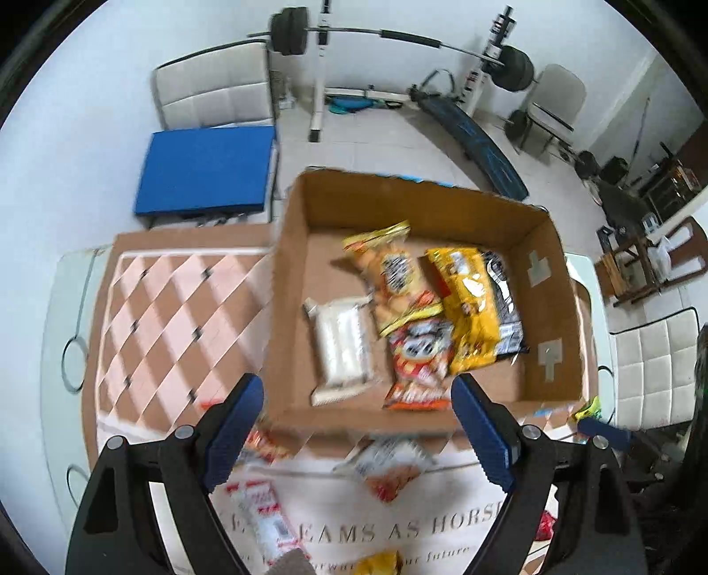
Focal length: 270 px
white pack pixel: (341, 350)
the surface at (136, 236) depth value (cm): 37
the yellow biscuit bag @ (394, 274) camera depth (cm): 32
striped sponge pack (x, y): Not in frame
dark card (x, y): Can't see any dark card
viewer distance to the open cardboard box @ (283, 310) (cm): 27
